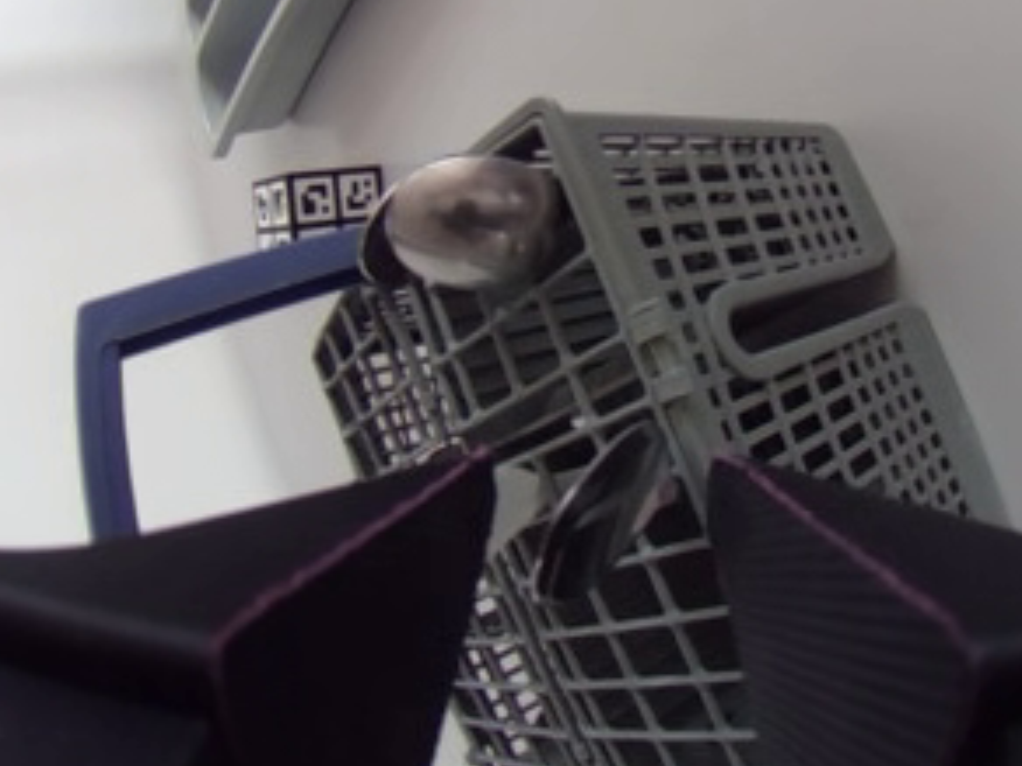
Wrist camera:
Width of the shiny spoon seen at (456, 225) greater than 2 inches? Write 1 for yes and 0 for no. 0
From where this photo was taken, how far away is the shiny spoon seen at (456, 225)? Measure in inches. 5.9 inches
